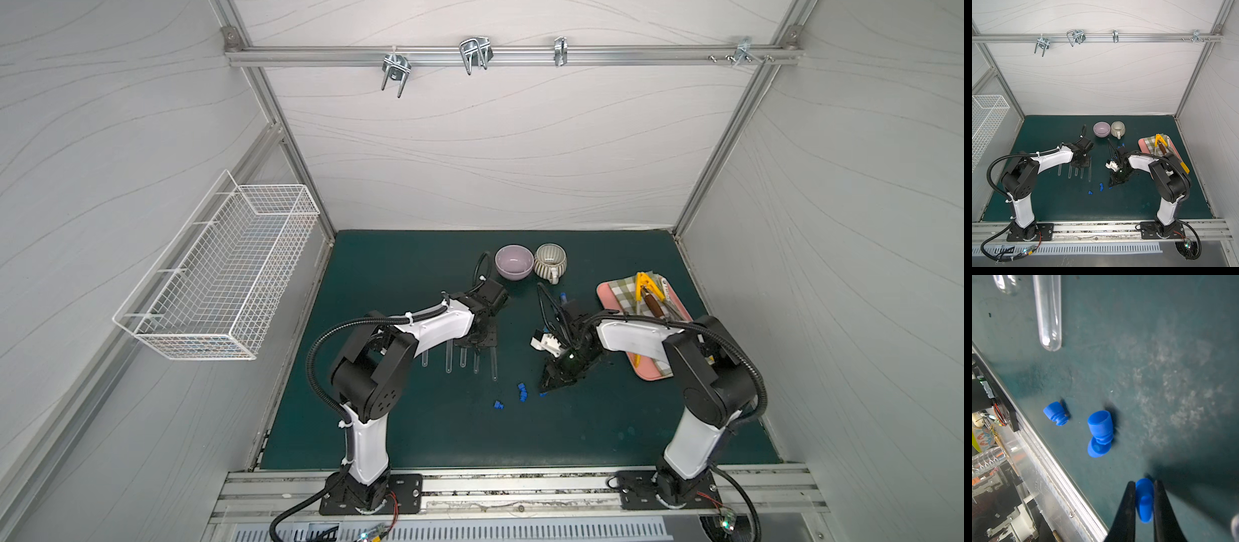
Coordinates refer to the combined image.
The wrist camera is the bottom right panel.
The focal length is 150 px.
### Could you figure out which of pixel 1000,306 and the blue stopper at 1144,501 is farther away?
Pixel 1000,306 is further away.

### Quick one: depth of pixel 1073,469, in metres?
I'd say 0.22m.

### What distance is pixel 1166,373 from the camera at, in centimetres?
The camera is 7cm from pixel 1166,373.

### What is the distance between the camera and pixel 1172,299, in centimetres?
The camera is 5cm from pixel 1172,299.

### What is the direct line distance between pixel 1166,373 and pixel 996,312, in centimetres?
Approximately 24cm.

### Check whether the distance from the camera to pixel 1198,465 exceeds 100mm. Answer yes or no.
No

